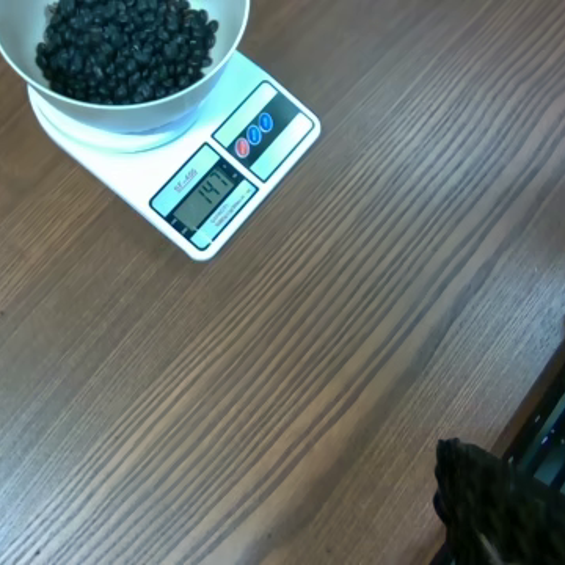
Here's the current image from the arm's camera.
gripper move toward the white bowl near (143, 116) ... Left by 4cm; up by 3cm; forward by 26cm
lateral correction for the scale near (196, 170) ... Left by 1cm
